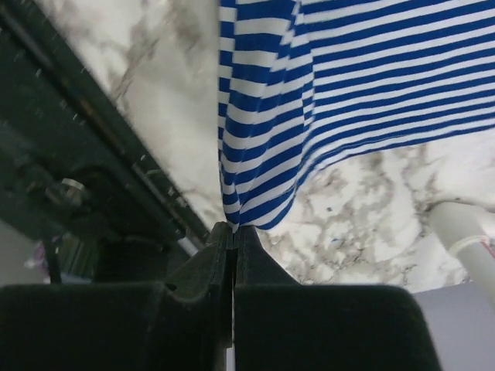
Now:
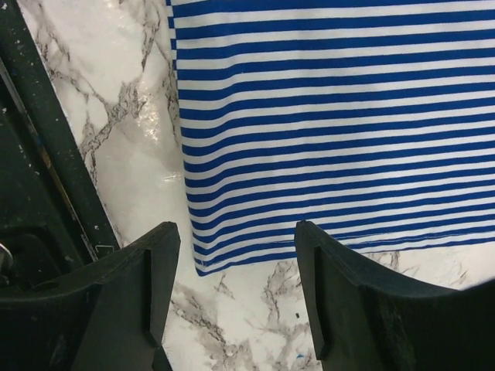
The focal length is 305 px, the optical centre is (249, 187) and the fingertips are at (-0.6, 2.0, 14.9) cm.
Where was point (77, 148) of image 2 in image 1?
[108, 95]
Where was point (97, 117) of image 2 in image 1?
[117, 65]
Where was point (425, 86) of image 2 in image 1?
out of view
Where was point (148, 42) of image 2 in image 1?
out of view
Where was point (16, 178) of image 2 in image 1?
[68, 129]
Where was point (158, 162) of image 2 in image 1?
[181, 96]
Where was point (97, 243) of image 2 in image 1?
[147, 169]
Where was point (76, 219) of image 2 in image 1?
[125, 153]
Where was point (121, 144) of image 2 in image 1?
[144, 85]
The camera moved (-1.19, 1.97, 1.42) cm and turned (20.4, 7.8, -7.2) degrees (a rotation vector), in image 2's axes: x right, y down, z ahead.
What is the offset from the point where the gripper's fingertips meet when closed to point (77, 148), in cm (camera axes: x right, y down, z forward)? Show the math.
Same point in image 1: (108, 95)
Lens distortion: small
Without the rotation = (108, 95) rotated by (-20.4, -7.8, 7.2) degrees = (69, 184)
Disparity in y = 184 - 148 = 36 px
Pixels from centre = 184 - 187 = -3 px
Depth = (focal length * move down - pixels from centre * move ahead) / disparity = (305 * 1.97 - (-3) * 1.42) / 36 = (600.85 - (-4.26)) / 36 = 605.11 / 36 = 16.8 cm
Right of the camera = (x - centre x) * depth / focal length = (77 - 249) * 16.8 / 305 = -9.5 cm
Down from the camera = (y - centre y) * depth / focal length = (148 - 187) * 16.8 / 305 = -2.1 cm
Offset = (right, down, depth) - fingertips = (-9.5, -2.1, 16.8) - (-0.6, 2.0, 14.9) = (-8.9, -4.1, 1.9) cm
Between the fingers? no
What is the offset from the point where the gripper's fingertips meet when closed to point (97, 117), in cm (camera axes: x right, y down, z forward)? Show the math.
Same point in image 1: (117, 65)
Lens distortion: small
Without the rotation = (117, 65) rotated by (-20.4, -7.8, 7.2) degrees = (88, 158)
Disparity in y = 158 - 117 = 41 px
Pixels from centre = 158 - 187 = -29 px
Depth = (focal length * move down - pixels from centre * move ahead) / disparity = (305 * 1.97 - (-29) * 1.42) / 41 = (600.85 - (-41.18)) / 41 = 642.03 / 41 = 15.7 cm
Right of the camera = (x - centre x) * depth / focal length = (97 - 249) * 15.7 / 305 = -7.8 cm
Down from the camera = (y - centre y) * depth / focal length = (117 - 187) * 15.7 / 305 = -3.6 cm
Offset = (right, down, depth) - fingertips = (-7.8, -3.6, 15.7) - (-0.6, 2.0, 14.9) = (-7.2, -5.6, 0.8) cm
Between the fingers? no
